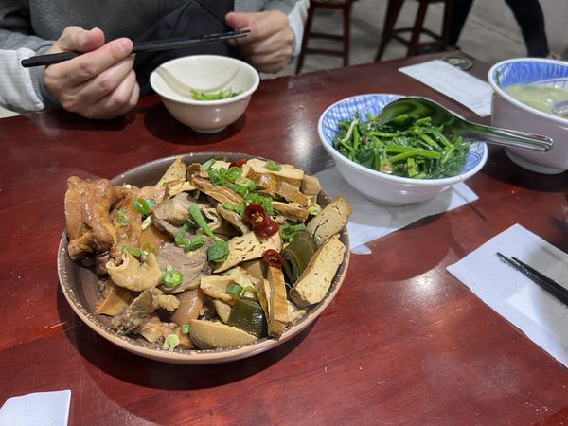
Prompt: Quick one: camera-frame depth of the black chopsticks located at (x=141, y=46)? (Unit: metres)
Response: approximately 0.625m

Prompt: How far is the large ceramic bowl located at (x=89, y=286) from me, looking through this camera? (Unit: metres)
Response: approximately 0.440m

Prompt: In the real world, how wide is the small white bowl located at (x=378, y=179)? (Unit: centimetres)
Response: approximately 13.3cm

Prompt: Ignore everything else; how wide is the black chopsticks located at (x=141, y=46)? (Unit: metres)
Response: approximately 0.008m

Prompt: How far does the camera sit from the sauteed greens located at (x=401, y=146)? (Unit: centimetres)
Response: approximately 57.1cm

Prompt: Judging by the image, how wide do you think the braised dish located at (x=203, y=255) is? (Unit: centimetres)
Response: approximately 22.2cm

